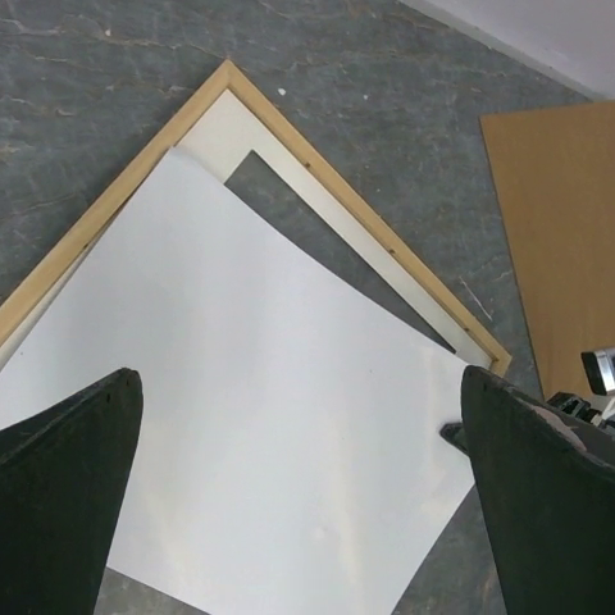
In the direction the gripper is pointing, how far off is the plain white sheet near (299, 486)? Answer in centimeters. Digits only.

11.5

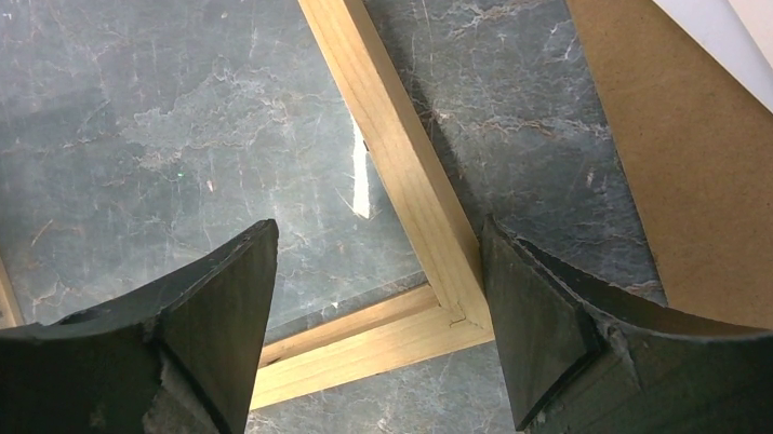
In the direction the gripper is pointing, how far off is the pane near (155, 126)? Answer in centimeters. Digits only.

7.9

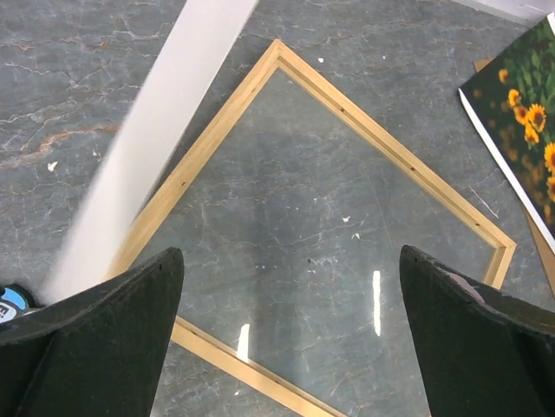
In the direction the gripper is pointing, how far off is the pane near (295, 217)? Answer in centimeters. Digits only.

18.8

